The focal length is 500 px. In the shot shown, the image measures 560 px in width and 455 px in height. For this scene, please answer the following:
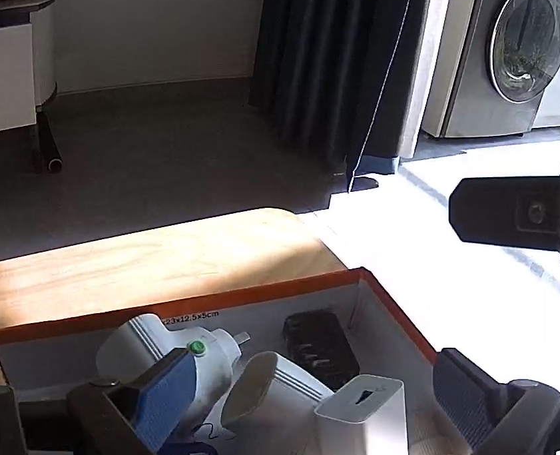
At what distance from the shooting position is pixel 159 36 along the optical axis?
56.16 inches

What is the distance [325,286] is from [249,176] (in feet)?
3.244

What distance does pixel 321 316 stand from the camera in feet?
0.974

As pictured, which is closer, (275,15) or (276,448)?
(276,448)

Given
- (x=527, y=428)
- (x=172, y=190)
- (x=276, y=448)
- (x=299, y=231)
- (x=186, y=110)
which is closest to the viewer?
(x=527, y=428)

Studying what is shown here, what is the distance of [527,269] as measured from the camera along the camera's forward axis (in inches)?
43.71

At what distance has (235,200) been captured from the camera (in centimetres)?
116.5

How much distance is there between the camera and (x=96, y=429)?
82 mm

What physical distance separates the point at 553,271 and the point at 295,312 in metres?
1.098

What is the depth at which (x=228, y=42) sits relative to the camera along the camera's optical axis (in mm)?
1533

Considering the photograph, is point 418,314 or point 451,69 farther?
point 451,69

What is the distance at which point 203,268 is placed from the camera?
354 millimetres

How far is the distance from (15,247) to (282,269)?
0.779 meters

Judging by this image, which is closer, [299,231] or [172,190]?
[299,231]

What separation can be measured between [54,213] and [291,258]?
32.79 inches

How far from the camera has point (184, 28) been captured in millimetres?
1442

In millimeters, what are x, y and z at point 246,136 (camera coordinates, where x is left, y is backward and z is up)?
(100, -1456, 269)

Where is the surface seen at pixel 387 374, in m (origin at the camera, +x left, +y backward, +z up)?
(-0.063, -0.280, -0.086)

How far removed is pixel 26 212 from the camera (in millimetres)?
1020

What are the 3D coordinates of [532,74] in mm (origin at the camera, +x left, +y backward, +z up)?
(-931, -1629, 581)

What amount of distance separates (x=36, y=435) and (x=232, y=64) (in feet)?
5.291

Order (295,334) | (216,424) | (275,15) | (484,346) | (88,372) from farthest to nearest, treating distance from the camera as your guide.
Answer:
(275,15)
(484,346)
(295,334)
(88,372)
(216,424)

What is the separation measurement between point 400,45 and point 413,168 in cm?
43.6
